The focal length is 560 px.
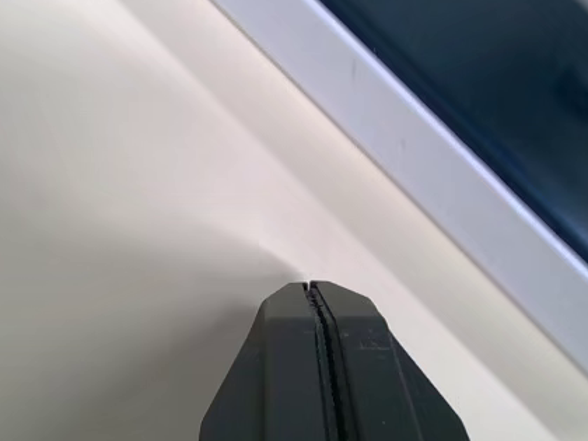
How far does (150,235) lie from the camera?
3.94 inches

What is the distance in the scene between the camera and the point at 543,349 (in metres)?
0.122

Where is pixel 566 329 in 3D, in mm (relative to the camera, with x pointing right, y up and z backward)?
(58, -23, -119)

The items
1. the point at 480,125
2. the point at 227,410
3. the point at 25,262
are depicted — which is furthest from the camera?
the point at 480,125

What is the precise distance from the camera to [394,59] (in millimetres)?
118

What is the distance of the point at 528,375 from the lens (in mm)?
119

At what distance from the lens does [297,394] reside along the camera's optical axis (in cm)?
6.4

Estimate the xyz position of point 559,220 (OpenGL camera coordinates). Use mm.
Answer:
(53, 0, -112)

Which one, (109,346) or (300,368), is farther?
(109,346)

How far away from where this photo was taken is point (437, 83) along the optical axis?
0.387ft

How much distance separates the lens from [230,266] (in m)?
0.103

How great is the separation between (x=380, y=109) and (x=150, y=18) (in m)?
0.051

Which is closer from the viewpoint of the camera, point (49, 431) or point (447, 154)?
point (49, 431)

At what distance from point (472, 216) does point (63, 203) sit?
8.0cm

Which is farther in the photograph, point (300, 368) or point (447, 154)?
point (447, 154)

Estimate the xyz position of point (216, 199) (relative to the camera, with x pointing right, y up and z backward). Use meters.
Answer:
(-0.015, 0.004, -0.107)

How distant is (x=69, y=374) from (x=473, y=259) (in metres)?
0.085

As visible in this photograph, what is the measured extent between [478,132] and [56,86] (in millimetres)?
84

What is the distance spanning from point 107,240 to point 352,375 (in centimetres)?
5.4

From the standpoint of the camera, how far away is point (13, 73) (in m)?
0.103

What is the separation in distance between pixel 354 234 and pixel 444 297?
2.4cm

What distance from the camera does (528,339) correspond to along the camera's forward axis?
12.1 cm

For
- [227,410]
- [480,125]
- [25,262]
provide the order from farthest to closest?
[480,125]
[25,262]
[227,410]
